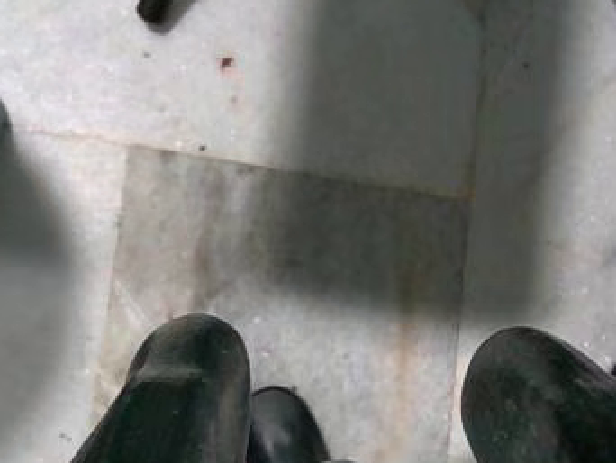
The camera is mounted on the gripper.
the spot at (x=150, y=388) or the spot at (x=87, y=366) farther away = the spot at (x=87, y=366)
camera-to-spot at (x=357, y=391) distance = 64.0 cm
the spot at (x=294, y=157) distance to camera = 66.7 cm
the spot at (x=81, y=381) z distance from camera = 63.4 cm
estimated depth of the spot at (x=436, y=0) = 69.2 cm
real distance the spot at (x=87, y=366) to the spot at (x=63, y=390) = 2.9 cm
